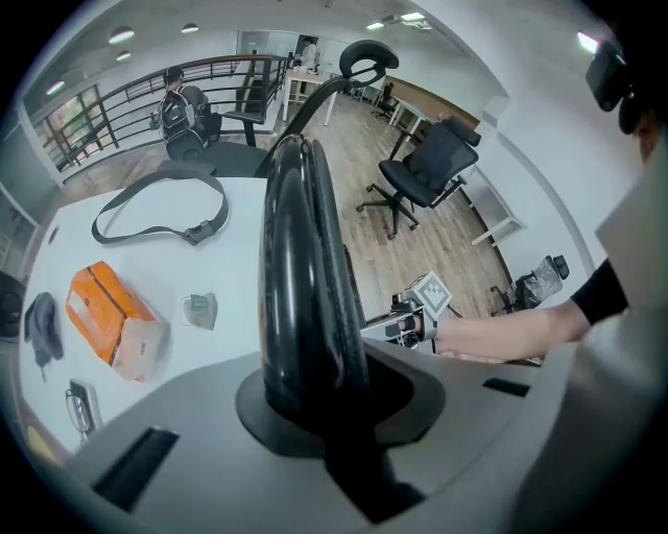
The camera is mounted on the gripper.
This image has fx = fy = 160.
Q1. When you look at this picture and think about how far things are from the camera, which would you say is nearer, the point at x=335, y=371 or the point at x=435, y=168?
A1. point at x=335, y=371

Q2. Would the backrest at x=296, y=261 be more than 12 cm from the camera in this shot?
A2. no

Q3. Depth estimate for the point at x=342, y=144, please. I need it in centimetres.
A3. 205.3

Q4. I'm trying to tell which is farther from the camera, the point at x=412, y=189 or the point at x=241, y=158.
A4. point at x=412, y=189

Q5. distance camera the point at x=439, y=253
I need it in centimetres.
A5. 155.7

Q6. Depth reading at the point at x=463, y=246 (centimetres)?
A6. 178.8

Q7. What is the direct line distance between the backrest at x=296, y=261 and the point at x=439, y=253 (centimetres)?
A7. 191.8

